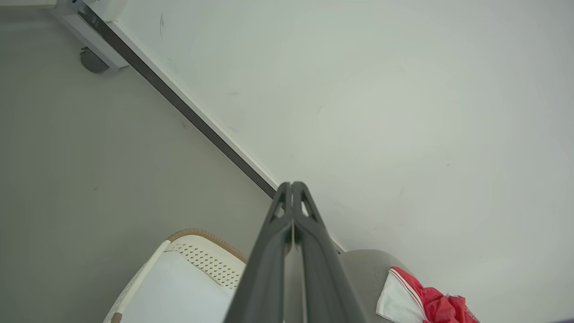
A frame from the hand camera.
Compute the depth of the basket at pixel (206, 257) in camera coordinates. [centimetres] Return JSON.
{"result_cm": 46.2}
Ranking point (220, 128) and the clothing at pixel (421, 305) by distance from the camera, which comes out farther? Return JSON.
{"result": "point (220, 128)"}
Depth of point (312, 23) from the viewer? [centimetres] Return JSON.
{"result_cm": 55.6}
